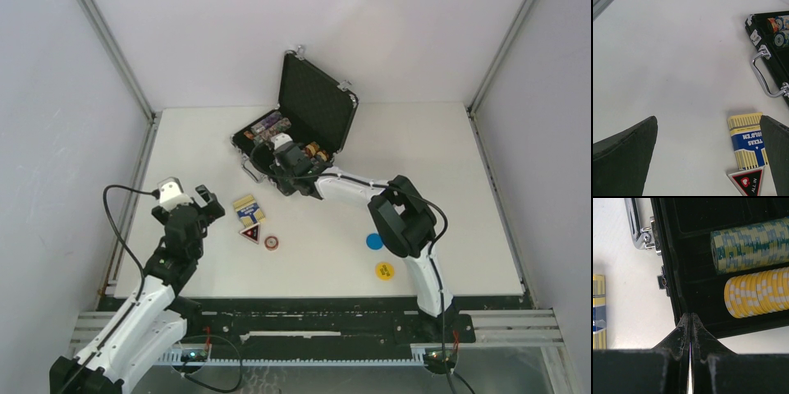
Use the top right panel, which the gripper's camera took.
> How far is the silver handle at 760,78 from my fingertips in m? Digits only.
0.262
